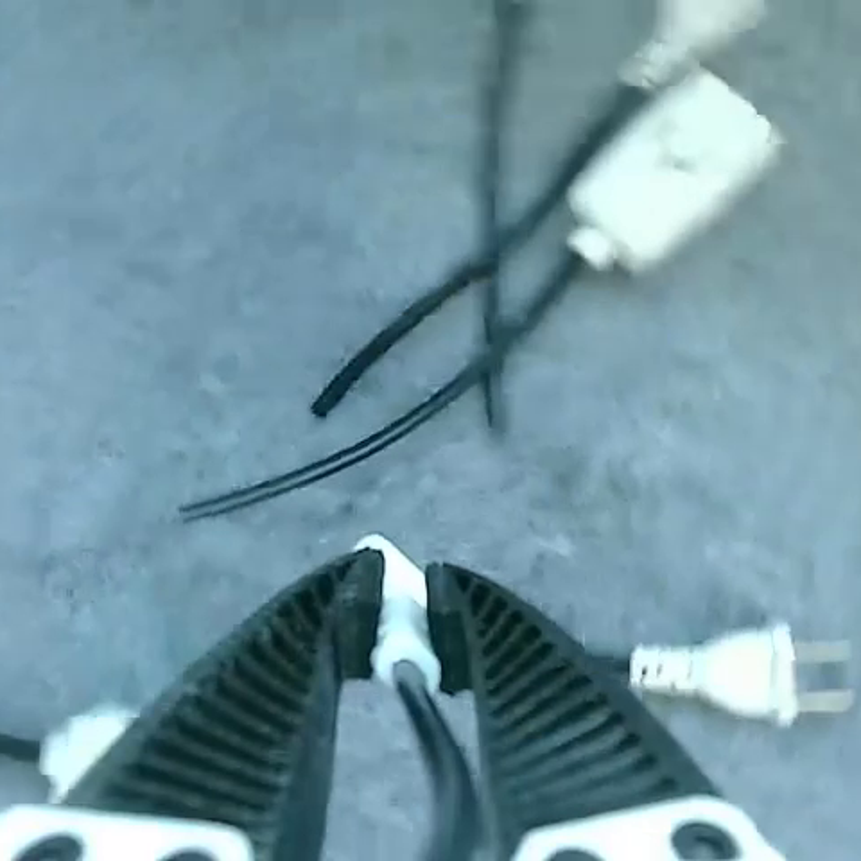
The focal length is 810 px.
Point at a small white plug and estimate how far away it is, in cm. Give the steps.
Location: (741, 671)
Edges: (741, 630), (741, 716)
Span in pixels = 716 - 630 = 86 px
Physical span ~ 2.1 cm
Depth = focal length * physical span / span in pixels = 810 * 2.1 / 86 = 19.8 cm
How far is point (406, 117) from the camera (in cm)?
24.5
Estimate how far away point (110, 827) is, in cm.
7.4
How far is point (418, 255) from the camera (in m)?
0.237
